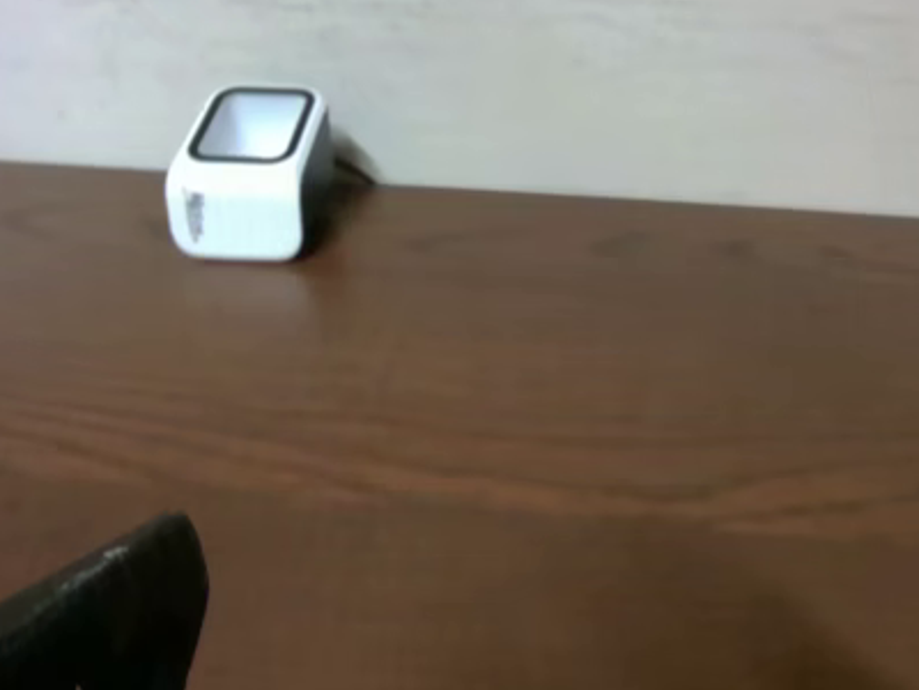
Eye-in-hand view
[request] The scanner: still ahead of the fingertips after they advance 50 centimeters in the direction they face? Yes or no?
[reply] no
[request] left/right distance from the fingertips to the scanner
I need it in centimeters.
[reply] left: 20.3
